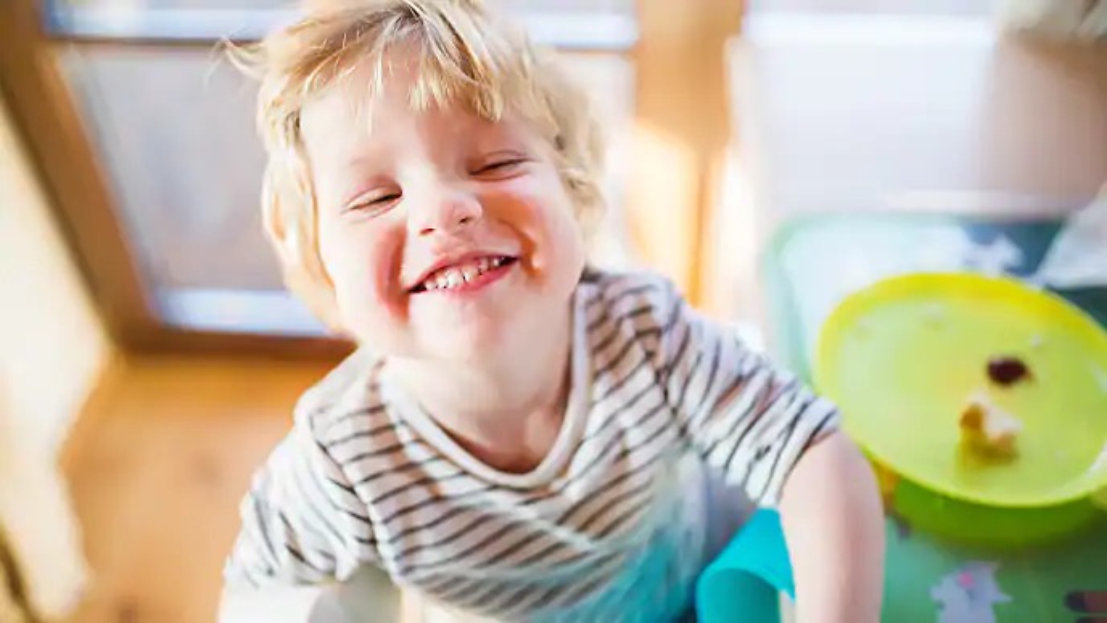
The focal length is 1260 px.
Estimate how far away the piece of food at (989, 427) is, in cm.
77.6
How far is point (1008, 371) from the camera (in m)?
0.820
